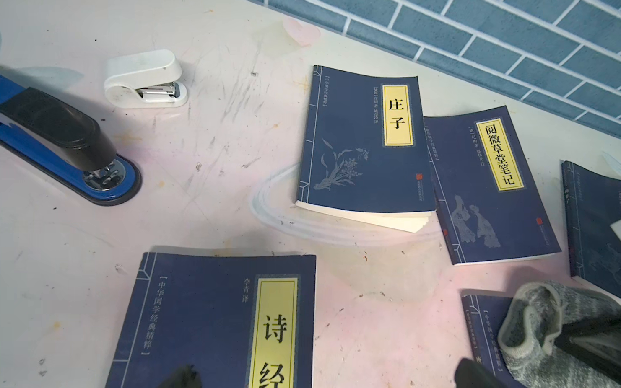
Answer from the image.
<question>Is the surface at <552, 121> at a shallower depth than the surface at <11, 109>?</question>
<answer>no</answer>
<question>How far away from the viewer does the surface at <564, 195> sit? Answer in a sentence.</question>
<answer>The picture puts the surface at <564, 195> at a depth of 14.4 inches.</answer>
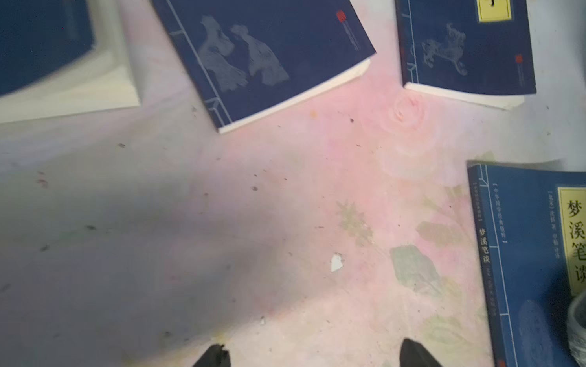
<question>Is the surface at <465, 97> at a shallower depth than the surface at <289, 349>?</question>
<answer>no</answer>
<question>How far away from the viewer does the surface at <129, 18> sit? Answer in a sentence.</question>
<answer>The picture puts the surface at <129, 18> at a depth of 7.4 inches.</answer>
